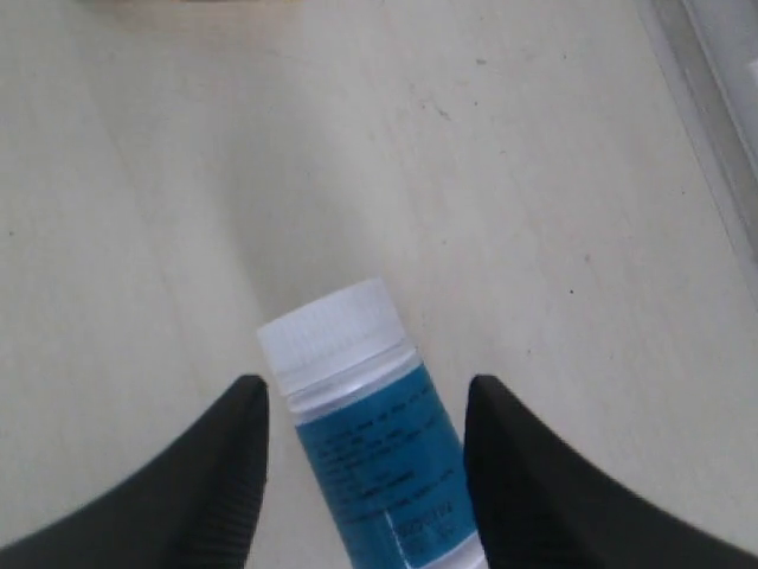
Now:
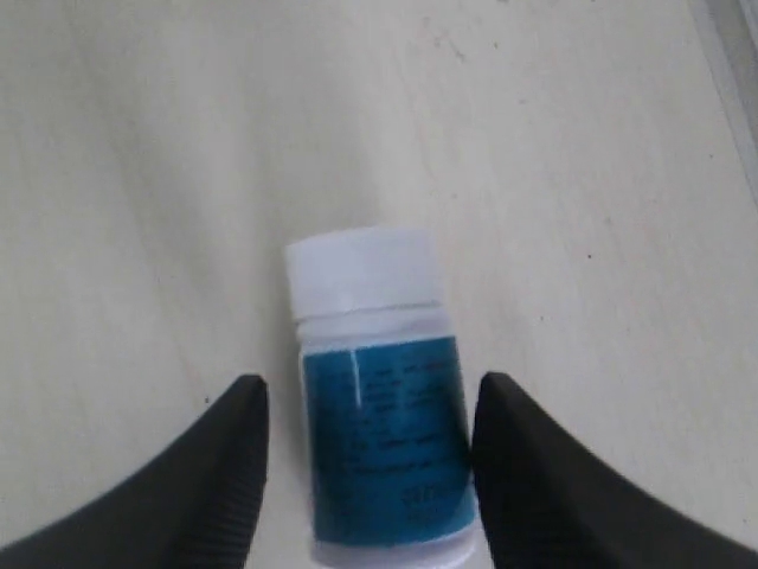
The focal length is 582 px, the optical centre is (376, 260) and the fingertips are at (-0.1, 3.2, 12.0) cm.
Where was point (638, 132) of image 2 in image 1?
[612, 174]
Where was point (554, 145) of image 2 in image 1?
[534, 190]
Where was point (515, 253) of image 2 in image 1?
[501, 292]
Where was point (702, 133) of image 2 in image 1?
[673, 172]
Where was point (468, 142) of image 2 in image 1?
[454, 193]
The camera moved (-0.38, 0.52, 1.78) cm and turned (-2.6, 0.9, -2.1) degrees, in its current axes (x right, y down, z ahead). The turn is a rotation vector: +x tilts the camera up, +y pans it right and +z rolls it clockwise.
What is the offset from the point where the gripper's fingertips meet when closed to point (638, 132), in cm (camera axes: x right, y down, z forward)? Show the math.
Same point in image 1: (612, 174)
Lens distortion: small
With the camera's turn undone = (612, 174) rotated by (2.6, -0.9, 2.1) degrees = (607, 156)
Disparity in x = 607 - 638 = -31 px
Pixels from centre = 607 - 376 = 231 px
Depth = (focal length · move right - pixels from centre · move ahead) / disparity = (582 · (-0.38) - 231 · 1.78) / (-31) = (-221.16 - 411.18) / (-31) = -632.34 / (-31) = 20.4 cm
Right of the camera = (x - centre x) · depth / focal length = (638 - 376) · 20.4 / 582 = 9.2 cm
Down from the camera = (y - centre y) · depth / focal length = (132 - 260) · 20.4 / 582 = -4.5 cm
From the fingertips = (right, down, depth) - fingertips = (9.2, -4.5, 20.4) - (-0.1, 3.2, 12.0) = (9.3, -7.7, 8.4) cm
Between the fingers? no
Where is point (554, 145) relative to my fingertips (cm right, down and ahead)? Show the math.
Same point in image 1: (534, 190)
Lens distortion: small
With the camera's turn undone = (534, 190) rotated by (2.6, -0.9, 2.1) degrees = (528, 169)
Disparity in x = 528 - 554 = -26 px
Pixels from centre = 528 - 376 = 152 px
Depth = (focal length · move right - pixels from centre · move ahead) / disparity = (582 · (-0.38) - 152 · 1.78) / (-26) = (-221.16 - 270.56) / (-26) = -491.72 / (-26) = 18.9 cm
Right of the camera = (x - centre x) · depth / focal length = (554 - 376) · 18.9 / 582 = 5.8 cm
Down from the camera = (y - centre y) · depth / focal length = (145 - 260) · 18.9 / 582 = -3.7 cm
From the fingertips = (right, down, depth) - fingertips = (5.8, -3.7, 18.9) - (-0.1, 3.2, 12.0) = (5.9, -6.9, 6.9) cm
Between the fingers? no
